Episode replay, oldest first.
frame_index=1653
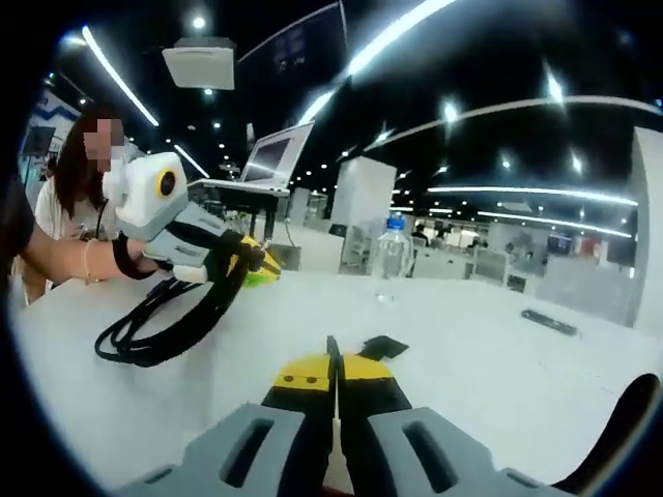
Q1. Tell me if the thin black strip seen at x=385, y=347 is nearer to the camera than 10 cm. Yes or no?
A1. No.

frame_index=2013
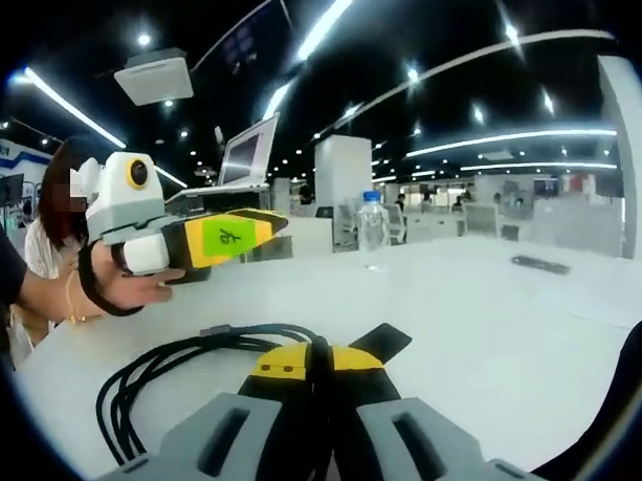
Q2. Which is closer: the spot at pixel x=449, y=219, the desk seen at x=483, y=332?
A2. desk seen at x=483, y=332

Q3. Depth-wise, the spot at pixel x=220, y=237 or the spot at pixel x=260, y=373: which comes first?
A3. spot at pixel x=260, y=373

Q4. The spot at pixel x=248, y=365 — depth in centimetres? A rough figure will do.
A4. 14

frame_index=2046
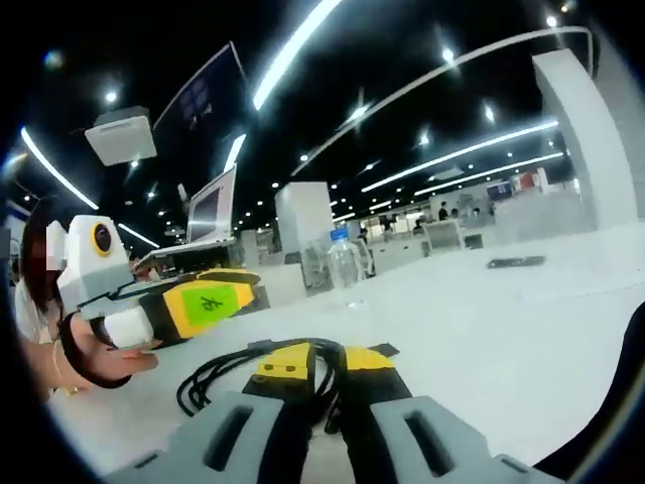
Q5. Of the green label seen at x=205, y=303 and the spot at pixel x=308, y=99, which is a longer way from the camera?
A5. spot at pixel x=308, y=99

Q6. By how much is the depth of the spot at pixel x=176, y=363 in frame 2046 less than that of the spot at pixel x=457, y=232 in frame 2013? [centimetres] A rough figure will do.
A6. 195

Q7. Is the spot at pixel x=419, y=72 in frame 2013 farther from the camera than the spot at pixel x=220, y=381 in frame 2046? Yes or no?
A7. Yes.

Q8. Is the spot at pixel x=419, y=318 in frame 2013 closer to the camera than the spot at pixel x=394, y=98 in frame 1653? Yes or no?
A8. Yes.

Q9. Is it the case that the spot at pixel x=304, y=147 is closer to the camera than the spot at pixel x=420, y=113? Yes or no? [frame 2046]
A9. No.

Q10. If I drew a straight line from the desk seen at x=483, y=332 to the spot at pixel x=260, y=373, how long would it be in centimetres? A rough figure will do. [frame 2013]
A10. 19

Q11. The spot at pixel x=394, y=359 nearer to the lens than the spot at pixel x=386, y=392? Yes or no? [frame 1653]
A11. No.

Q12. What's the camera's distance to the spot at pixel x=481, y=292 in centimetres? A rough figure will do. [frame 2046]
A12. 27

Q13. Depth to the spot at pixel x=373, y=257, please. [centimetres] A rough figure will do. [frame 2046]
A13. 297

